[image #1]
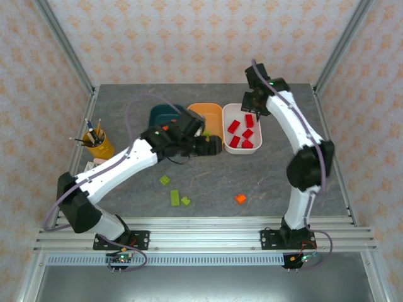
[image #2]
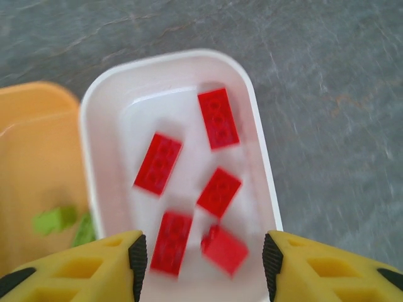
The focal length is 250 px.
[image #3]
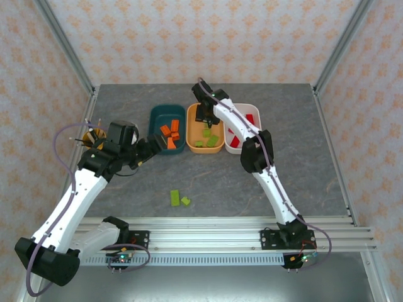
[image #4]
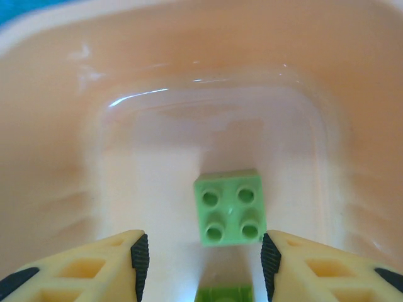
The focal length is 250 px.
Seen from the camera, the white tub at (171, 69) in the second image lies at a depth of two hundred forty-nine millimetres.
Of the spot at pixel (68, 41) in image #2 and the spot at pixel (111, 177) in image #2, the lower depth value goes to the spot at pixel (111, 177) in image #2.
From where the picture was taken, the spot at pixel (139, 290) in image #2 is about eighty-five millimetres away.
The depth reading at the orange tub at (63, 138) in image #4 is one hundred twenty-seven millimetres.
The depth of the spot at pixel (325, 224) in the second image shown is two hundred seventy-six millimetres.
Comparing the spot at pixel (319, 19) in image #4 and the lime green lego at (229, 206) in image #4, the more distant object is the lime green lego at (229, 206) in image #4.
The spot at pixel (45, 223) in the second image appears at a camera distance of two hundred sixty millimetres.
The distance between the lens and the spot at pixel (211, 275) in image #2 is two hundred seventy-six millimetres.
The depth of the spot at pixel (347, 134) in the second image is two hundred seventy-eight millimetres.
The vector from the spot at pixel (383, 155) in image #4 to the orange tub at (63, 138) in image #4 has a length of one hundred forty-four millimetres.
